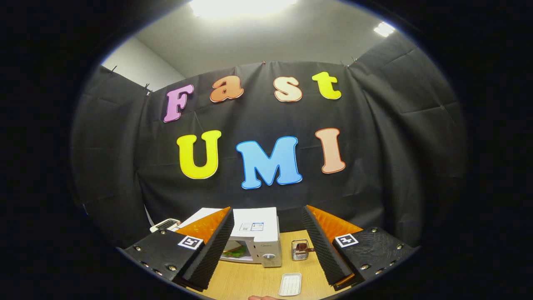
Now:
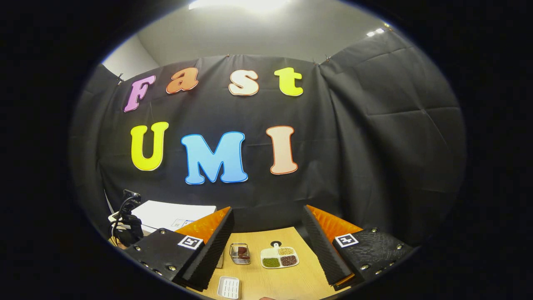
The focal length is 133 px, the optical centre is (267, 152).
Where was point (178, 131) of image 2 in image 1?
[231, 139]
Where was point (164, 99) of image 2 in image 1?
[210, 108]
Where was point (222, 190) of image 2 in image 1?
[278, 192]
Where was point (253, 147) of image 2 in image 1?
[305, 150]
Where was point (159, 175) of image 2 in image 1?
[213, 182]
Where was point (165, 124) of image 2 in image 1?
[218, 132]
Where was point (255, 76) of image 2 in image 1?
[295, 82]
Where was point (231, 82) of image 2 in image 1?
[276, 89]
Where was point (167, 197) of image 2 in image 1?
[221, 202]
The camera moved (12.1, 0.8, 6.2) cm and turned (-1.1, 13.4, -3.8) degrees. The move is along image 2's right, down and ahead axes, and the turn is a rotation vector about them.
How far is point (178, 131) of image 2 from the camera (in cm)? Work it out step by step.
In image 1: (231, 139)
Lens distortion: too large to triangulate
Depth by eye ≈ 57.0 cm
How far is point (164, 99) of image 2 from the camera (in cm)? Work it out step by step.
In image 1: (210, 108)
Lens distortion: too large to triangulate
Depth by eye ≈ 53.3 cm
